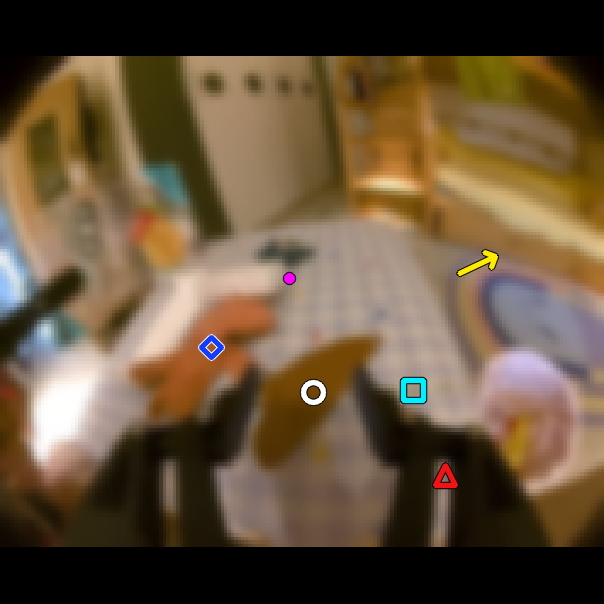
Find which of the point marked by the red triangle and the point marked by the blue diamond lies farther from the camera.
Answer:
In this photo, of the point marked by the red triangle and the point marked by the blue diamond, the more distant one is the point marked by the blue diamond.
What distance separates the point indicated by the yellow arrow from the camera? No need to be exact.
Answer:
The range from the camera to the point indicated by the yellow arrow is 922 millimetres.
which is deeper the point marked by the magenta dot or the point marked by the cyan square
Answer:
Comparing the point marked by the cyan square and the point marked by the magenta dot, the more distant object is the point marked by the magenta dot.
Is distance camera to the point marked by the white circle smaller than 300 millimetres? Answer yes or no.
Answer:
Yes
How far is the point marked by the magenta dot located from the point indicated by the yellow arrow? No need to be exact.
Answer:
The vector from the point marked by the magenta dot to the point indicated by the yellow arrow has a length of 1247 millimetres.
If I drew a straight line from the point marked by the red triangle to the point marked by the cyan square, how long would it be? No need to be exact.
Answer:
In the real scene, the point marked by the red triangle and the point marked by the cyan square are separated by 74 millimetres, point to point.
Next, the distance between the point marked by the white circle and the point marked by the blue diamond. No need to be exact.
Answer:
The straight-line distance between the point marked by the white circle and the point marked by the blue diamond is 105 millimetres.
